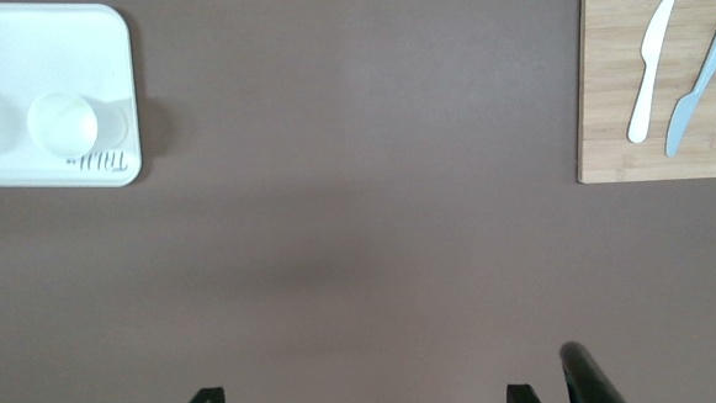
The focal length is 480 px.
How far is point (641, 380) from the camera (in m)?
0.670
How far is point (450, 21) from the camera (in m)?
0.580
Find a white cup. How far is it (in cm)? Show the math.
Position in the image: (69, 125)
Edge pixels: (77, 95), (77, 155)
Span in pixels = 155 - 95 = 60 px
Actual span: about 7.2 cm
Distance from the camera = focal length * actual span / span in pixels = 480 * 7.2 / 60 = 57.6 cm
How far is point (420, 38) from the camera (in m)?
0.584
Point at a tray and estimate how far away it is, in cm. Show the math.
Position in the image: (58, 47)
Edge pixels: (70, 4), (70, 185)
Span in pixels = 185 - 4 = 181 px
Actual span: about 22.5 cm
Distance from the camera = focal length * actual span / span in pixels = 480 * 22.5 / 181 = 59.7 cm
